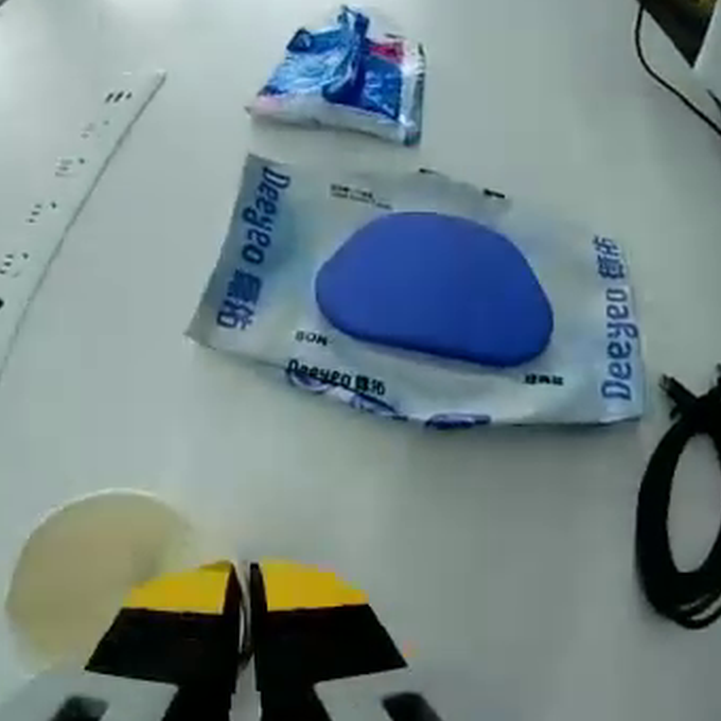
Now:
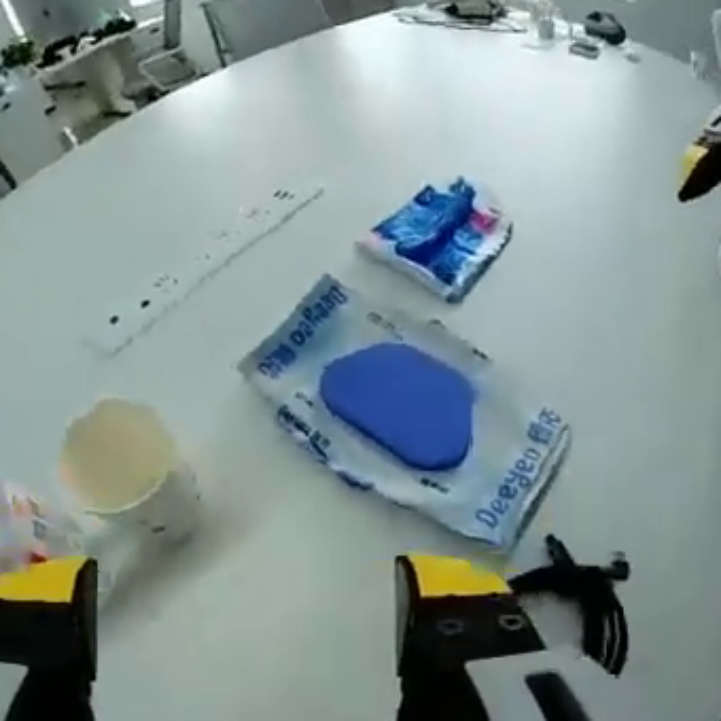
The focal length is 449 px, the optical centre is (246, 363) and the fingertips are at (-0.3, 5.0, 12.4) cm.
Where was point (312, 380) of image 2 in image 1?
[306, 307]
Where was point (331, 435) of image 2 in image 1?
[380, 373]
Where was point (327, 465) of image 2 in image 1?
[402, 418]
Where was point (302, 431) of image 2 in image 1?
[337, 386]
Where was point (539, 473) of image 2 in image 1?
[633, 315]
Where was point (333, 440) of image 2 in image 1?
[386, 377]
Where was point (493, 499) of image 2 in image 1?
[608, 365]
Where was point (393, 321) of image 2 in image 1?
[364, 187]
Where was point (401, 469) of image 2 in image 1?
[493, 376]
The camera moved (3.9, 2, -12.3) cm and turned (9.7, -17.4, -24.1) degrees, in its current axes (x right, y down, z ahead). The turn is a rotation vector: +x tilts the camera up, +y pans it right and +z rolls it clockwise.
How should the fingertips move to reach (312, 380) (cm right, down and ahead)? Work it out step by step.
In image 1: (306, 307)
Lens distortion: small
With the camera's turn undone = (306, 307) rotated by (-9.7, 17.4, 24.1) degrees = (455, 443)
Shift in x = 455 - 312 = 143 px
Pixels from centre = 455 - 246 = 209 px
Depth = (focal length * move right - pixels from centre * move ahead) / shift = (449 * 3.9 - 209 * (-12.3)) / 143 = (1751.1 - (-2570.7)) / 143 = 4321.8 / 143 = 30.2 cm
Right of the camera = (x - centre x) * depth / focal length = (312 - 246) * 30.2 / 449 = 4.4 cm
Down from the camera = (y - centre y) * depth / focal length = (380 - 363) * 30.2 / 449 = 1.1 cm
From the fingertips = (right, down, depth) - fingertips = (4.4, 1.1, 30.2) - (-0.3, 5.0, 12.4) = (4.7, -3.9, 17.8) cm
Would the fingertips close on that exact spot? no
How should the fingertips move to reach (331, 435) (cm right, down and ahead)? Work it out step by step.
In image 1: (380, 373)
Lens distortion: small
With the camera's turn undone = (380, 373) rotated by (-9.7, 17.4, 24.1) degrees = (515, 552)
Shift in x = 515 - 331 = 184 px
Pixels from centre = 515 - 246 = 269 px
Depth = (focal length * move right - pixels from centre * move ahead) / shift = (449 * 3.9 - 269 * (-12.3)) / 184 = (1751.1 - (-3308.7)) / 184 = 5059.8 / 184 = 27.5 cm
Right of the camera = (x - centre x) * depth / focal length = (331 - 246) * 27.5 / 449 = 5.2 cm
Down from the camera = (y - centre y) * depth / focal length = (435 - 363) * 27.5 / 449 = 4.4 cm
From the fingertips = (right, down, depth) - fingertips = (5.2, 4.4, 27.5) - (-0.3, 5.0, 12.4) = (5.5, -0.6, 15.1) cm
Would the fingertips close on that exact spot? no
